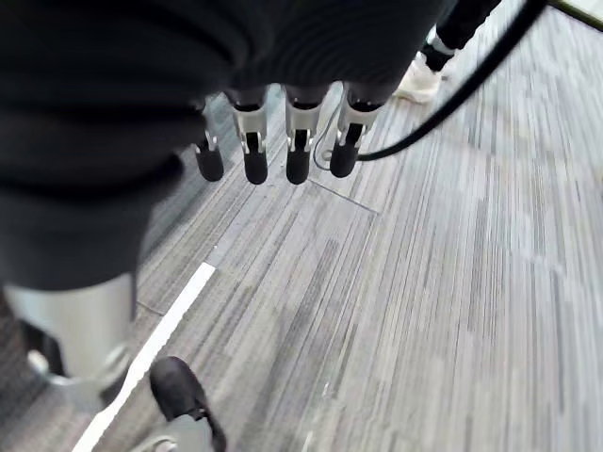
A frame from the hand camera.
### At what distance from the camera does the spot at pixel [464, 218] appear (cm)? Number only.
80.0

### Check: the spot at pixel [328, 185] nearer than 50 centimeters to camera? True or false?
False

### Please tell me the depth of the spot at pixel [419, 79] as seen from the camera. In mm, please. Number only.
1009

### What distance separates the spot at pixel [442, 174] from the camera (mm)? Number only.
866

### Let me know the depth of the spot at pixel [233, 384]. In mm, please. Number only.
518

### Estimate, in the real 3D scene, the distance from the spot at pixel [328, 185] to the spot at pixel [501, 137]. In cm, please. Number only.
72.3

